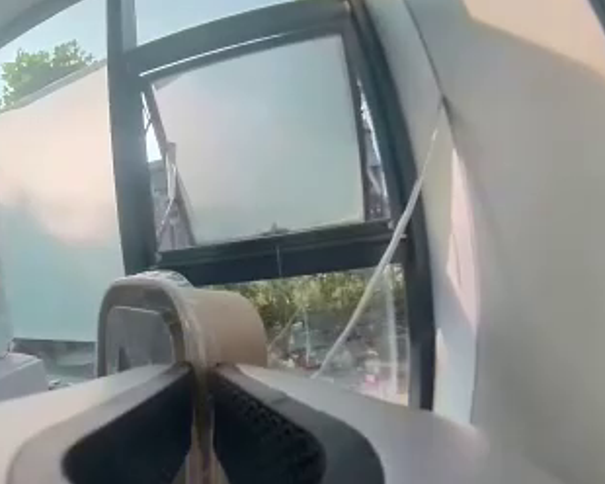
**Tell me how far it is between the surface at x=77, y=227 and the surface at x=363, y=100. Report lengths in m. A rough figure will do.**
1.25 m.

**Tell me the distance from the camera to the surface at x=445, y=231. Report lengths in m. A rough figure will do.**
0.79 m.

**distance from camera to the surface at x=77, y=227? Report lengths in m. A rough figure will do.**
1.01 m.

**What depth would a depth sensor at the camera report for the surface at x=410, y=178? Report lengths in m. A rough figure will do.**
0.92 m.

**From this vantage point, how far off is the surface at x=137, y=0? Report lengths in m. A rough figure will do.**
0.97 m.

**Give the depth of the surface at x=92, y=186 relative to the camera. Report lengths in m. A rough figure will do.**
1.00 m.

